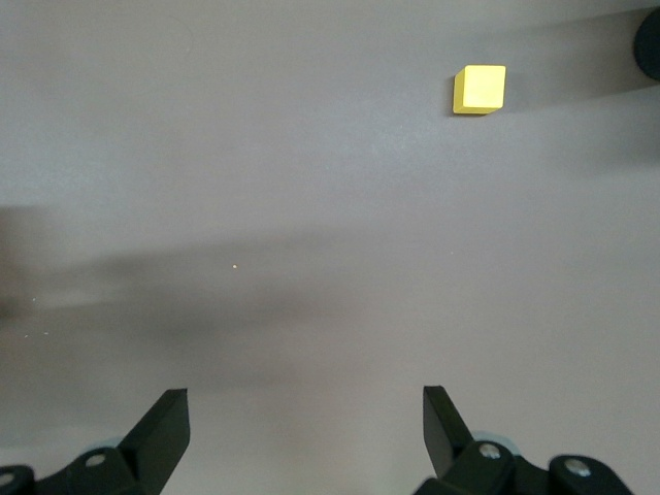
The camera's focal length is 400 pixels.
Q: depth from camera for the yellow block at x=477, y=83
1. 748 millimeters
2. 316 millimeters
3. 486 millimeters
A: 3
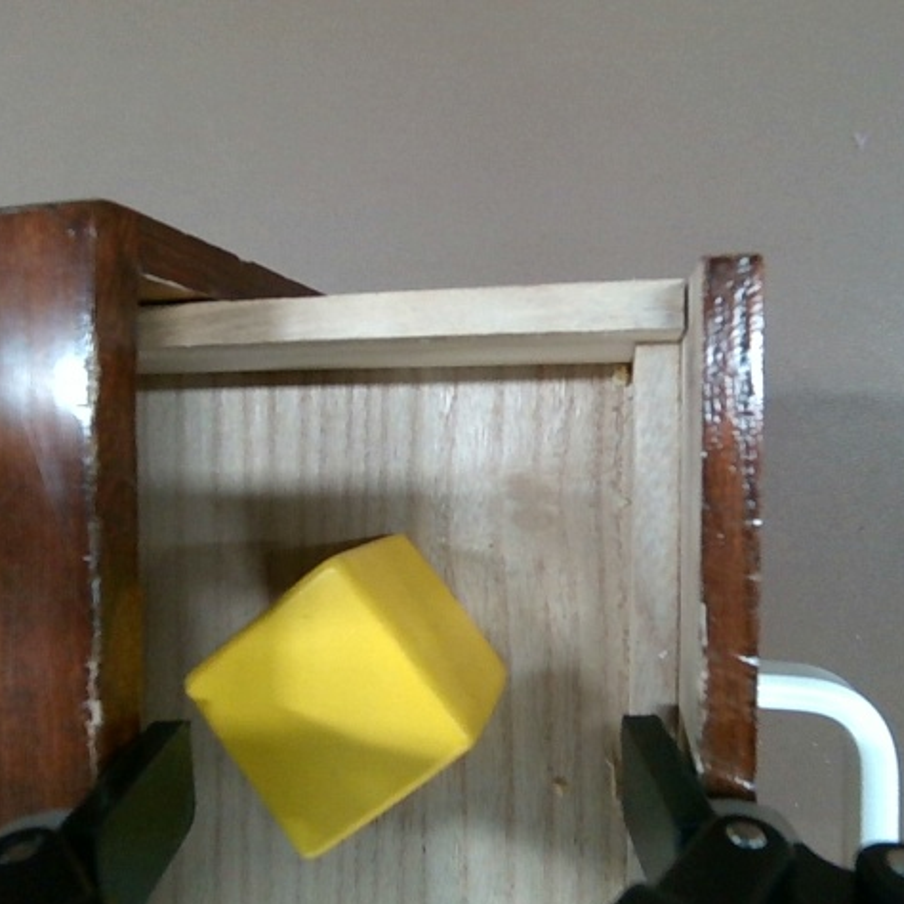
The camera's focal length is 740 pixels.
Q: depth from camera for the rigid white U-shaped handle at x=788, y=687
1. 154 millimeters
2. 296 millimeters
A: 1
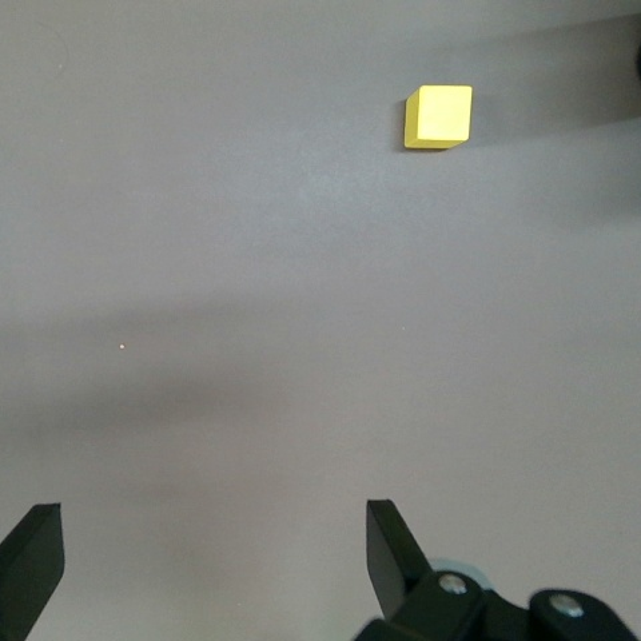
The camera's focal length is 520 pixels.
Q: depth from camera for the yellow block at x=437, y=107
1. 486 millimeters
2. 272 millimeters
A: 1
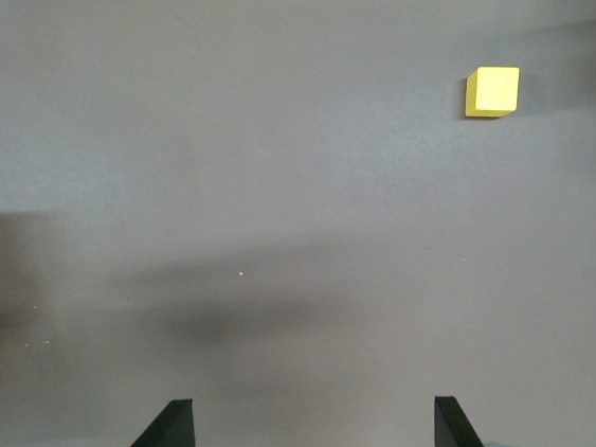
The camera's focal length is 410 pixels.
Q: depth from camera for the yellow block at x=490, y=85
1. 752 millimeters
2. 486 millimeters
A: 2
